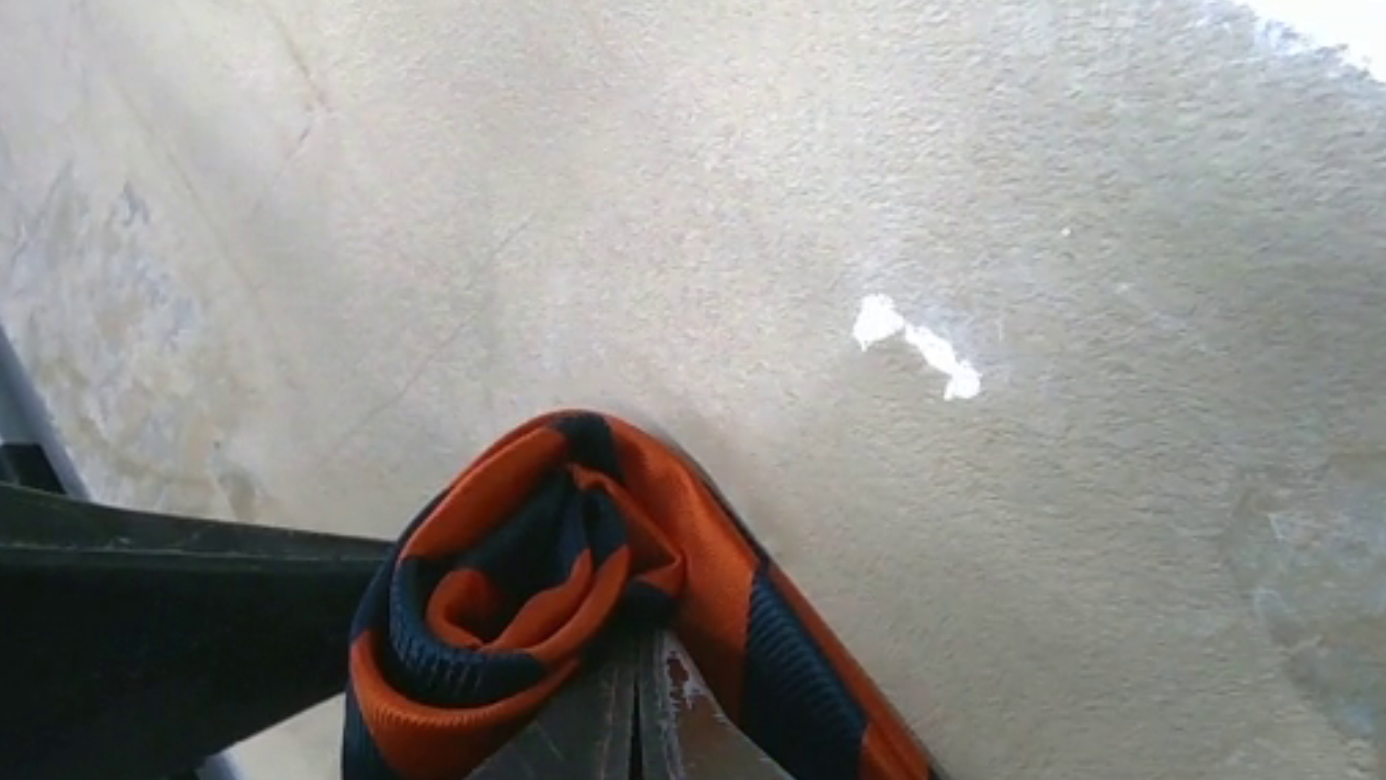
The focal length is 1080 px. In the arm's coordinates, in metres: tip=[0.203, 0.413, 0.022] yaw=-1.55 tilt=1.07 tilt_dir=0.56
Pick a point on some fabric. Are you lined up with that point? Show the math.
Fabric: pixel (580, 531)
Going straight down, the gripper lands at: (637, 652)
Offset right in the image ≈ 0.002 m
Offset up in the image ≈ 0.017 m
Image right, in the arm's axes = (cos(yaw), sin(yaw)) = (cos(-1.55), sin(-1.55)) = (0.021, -1.000)
Image up, in the arm's axes = (-sin(yaw), cos(yaw)) = (1.000, 0.021)
Move = offset right × image right + offset up × image up = 0.002 × (0.021, -1.000) + 0.017 × (1.000, 0.021) = (0.017, -0.002) m
Target = tip + move = (0.203, 0.413) + (0.017, -0.002) = (0.220, 0.411) m
Distance to move = √(0.017² + (-0.002)²) = 0.017 m
Lined up (within 0.02 m)? 0.017 < 0.02, so yes
